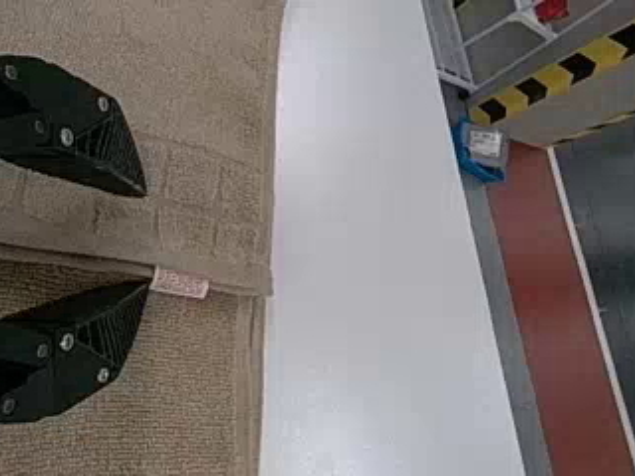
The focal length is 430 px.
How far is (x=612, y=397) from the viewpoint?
2427 mm

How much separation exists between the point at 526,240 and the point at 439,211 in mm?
2117

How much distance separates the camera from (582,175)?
304.0 cm

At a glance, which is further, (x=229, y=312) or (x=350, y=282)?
(x=350, y=282)

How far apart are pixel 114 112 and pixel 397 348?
23.8 cm

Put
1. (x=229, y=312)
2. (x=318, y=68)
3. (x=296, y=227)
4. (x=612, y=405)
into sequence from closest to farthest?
(x=229, y=312) < (x=296, y=227) < (x=318, y=68) < (x=612, y=405)

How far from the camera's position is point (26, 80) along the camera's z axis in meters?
0.12

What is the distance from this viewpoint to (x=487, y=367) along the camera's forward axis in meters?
0.36

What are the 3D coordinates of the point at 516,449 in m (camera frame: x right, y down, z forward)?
(0.163, 0.174, 0.360)

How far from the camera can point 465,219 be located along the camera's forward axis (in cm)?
40.2

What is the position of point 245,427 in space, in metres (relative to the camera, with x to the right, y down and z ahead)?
(-0.037, 0.097, 0.219)

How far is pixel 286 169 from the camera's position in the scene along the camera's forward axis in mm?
291

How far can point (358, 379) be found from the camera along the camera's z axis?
28.2cm

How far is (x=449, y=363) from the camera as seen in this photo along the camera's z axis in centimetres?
33.8

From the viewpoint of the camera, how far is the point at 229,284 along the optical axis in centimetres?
22.4

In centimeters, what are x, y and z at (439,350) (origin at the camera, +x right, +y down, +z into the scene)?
(9.3, 8.6, 33.5)

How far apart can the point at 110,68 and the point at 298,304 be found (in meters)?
0.17

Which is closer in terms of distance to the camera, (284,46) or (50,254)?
(50,254)

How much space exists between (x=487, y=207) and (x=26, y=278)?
2.14 meters

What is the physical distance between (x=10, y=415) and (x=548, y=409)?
2.29 metres

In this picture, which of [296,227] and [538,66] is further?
[538,66]

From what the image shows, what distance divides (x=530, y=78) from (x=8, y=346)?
223.2 cm

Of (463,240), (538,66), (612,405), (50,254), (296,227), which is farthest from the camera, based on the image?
(612,405)
